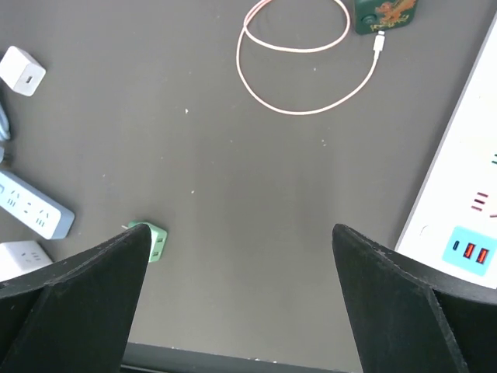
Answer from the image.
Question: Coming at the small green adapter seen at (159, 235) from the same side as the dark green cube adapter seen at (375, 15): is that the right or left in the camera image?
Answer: Right.

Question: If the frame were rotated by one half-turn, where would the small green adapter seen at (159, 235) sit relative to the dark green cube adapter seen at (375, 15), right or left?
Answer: Right.

